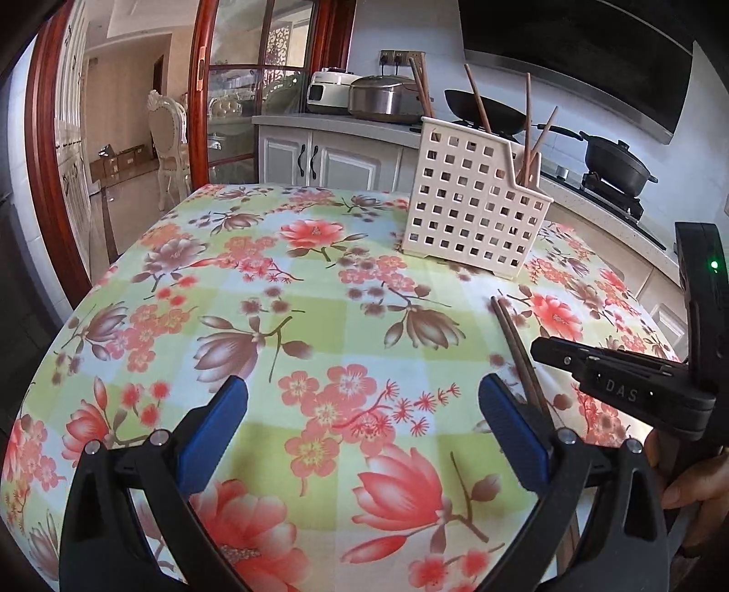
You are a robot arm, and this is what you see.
1. Using depth, how far is point (x=548, y=445) from point (x=505, y=436)? Round it. Answer in a sentence.
The Euclidean distance from point (x=548, y=445) to point (x=505, y=436) measures 2 cm.
2. How far is point (x=235, y=491) from point (x=444, y=507)? Round it. Answer in a sentence.
The 3D distance between point (x=235, y=491) and point (x=444, y=507) comes to 11 cm.
3. What's the depth of point (x=548, y=445) in this frame? Round it. Answer in a sentence.
Point (x=548, y=445) appears at a camera distance of 6 cm.
4. From where the camera is, is point (x=166, y=204) the more distant one compared to point (x=505, y=436)? Write 1 for yes and 0 for no.
1
